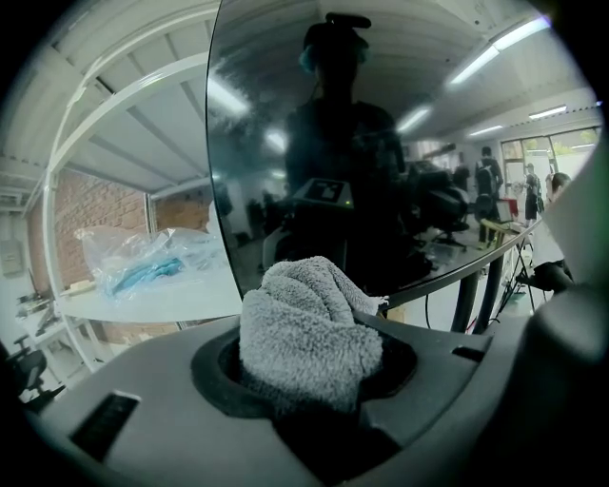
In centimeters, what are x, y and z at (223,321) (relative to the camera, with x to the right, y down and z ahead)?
(-4.6, 4.7, 7.1)

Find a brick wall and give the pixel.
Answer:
[95,205]

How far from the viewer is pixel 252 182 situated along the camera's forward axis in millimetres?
89

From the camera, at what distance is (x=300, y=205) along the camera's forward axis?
0.310 ft

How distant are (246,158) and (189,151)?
0.570m

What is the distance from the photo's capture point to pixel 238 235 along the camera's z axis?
0.096 m

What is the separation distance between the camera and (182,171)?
509 millimetres

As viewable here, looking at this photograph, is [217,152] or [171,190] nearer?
[217,152]

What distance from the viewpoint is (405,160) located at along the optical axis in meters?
0.105

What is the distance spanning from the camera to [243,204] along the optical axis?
92 millimetres

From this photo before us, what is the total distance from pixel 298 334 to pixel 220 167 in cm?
11.1

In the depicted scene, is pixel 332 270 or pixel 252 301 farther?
pixel 332 270

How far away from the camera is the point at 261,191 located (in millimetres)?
90

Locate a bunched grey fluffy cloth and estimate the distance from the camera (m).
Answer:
[306, 327], 0.061 m

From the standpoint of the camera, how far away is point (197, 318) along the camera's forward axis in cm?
15.9

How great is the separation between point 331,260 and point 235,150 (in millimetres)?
110

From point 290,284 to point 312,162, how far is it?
0.301 ft

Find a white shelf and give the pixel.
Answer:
(144, 305)

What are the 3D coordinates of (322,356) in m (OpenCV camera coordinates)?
(0.008, 0.048, 0.051)

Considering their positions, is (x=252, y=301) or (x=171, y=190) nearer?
(x=252, y=301)

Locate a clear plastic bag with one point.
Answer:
(144,262)
